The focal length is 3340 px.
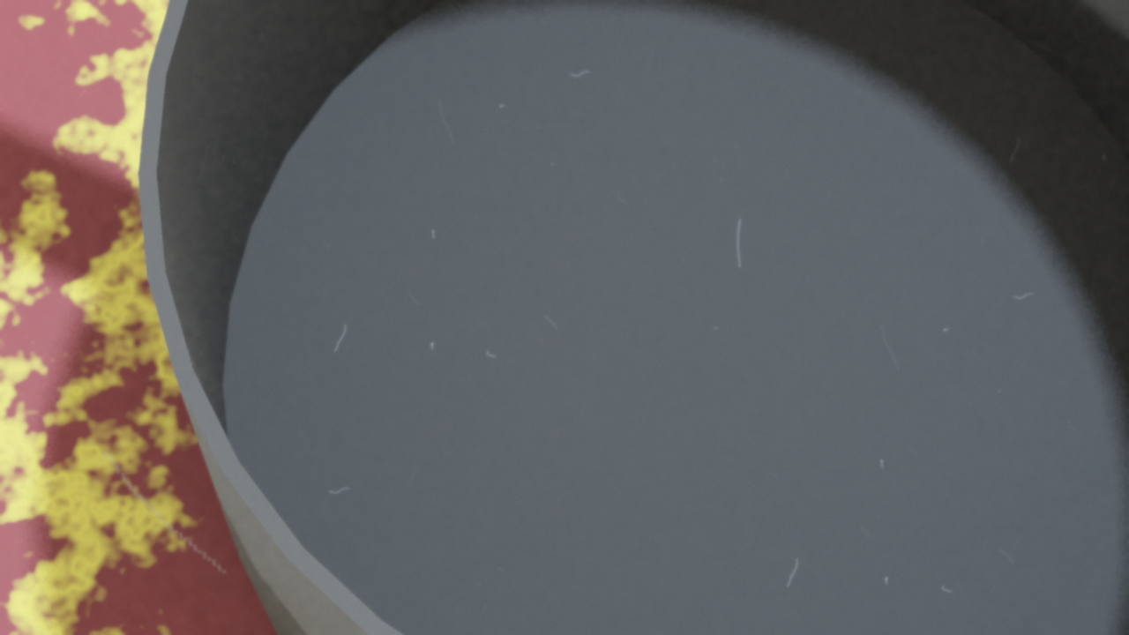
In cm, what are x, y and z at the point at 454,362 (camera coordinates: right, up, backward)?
(-2.1, -0.9, -64.0)

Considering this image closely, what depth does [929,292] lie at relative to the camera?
25.50 inches

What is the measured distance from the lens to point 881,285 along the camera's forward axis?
648mm

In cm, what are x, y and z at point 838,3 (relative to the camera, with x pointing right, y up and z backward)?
(5.5, 6.3, -66.7)

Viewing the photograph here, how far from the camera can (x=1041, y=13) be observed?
651 millimetres

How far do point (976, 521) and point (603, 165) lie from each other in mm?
101

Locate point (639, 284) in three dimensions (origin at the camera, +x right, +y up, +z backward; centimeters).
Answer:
(1.5, 0.6, -64.7)

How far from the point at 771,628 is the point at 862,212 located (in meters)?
0.09

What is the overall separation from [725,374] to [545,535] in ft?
0.15

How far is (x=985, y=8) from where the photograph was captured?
0.67 metres

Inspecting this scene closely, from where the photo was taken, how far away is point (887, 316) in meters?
0.65

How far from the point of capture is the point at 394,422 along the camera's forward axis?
636 millimetres

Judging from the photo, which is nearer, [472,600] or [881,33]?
[472,600]

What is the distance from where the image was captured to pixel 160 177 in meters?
0.54

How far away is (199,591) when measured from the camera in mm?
628

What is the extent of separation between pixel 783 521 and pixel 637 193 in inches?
2.82

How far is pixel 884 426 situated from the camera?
639 millimetres

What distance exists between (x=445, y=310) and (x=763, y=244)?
0.06 meters

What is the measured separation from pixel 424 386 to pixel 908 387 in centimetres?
9.3
